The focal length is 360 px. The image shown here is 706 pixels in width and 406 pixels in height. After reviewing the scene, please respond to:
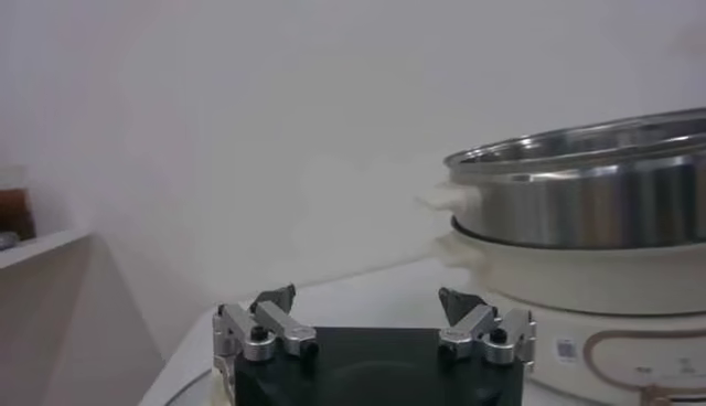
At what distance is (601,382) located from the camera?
30.1cm

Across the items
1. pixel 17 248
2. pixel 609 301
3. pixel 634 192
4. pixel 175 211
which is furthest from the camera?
pixel 175 211

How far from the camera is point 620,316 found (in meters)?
0.281

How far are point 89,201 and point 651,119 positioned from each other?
88.3 cm

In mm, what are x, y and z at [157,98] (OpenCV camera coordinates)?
(-348, -186, 635)

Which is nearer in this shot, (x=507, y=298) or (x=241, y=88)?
(x=507, y=298)

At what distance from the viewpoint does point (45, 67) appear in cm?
60.9

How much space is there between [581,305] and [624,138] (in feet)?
0.915

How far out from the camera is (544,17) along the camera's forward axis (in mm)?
659

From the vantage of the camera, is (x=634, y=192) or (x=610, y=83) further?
(x=610, y=83)

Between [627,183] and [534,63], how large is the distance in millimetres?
510

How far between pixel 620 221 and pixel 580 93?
545 mm

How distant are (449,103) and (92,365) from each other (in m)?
0.889

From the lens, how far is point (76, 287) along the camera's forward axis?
0.700 m

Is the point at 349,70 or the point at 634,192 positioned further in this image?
the point at 349,70

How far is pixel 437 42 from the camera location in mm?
653

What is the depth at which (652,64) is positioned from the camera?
2.279 ft

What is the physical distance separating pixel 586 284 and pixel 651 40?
2.191ft

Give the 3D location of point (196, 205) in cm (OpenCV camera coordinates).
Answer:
(-29.8, 0.2, 68.4)

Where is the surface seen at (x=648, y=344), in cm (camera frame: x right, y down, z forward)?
(22.4, 10.7, 27.4)

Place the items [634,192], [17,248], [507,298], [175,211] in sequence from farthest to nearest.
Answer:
[175,211] > [17,248] > [507,298] > [634,192]

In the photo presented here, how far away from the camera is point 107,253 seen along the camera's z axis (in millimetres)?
691

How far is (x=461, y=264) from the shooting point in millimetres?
368
